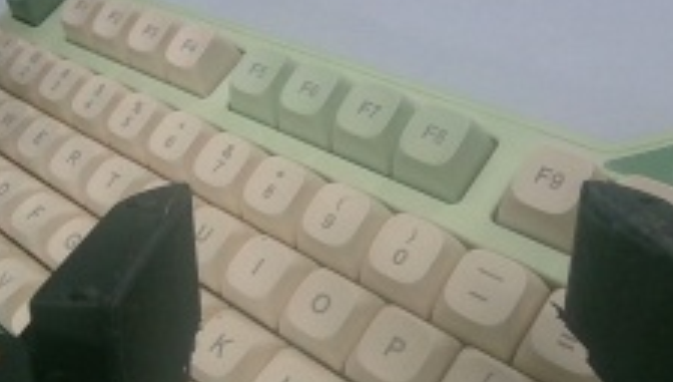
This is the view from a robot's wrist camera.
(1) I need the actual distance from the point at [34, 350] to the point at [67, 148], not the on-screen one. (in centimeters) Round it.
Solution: Roughly 13 centimeters.
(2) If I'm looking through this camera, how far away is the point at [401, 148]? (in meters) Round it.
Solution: Around 0.15 meters.
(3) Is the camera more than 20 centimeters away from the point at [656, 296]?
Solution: no
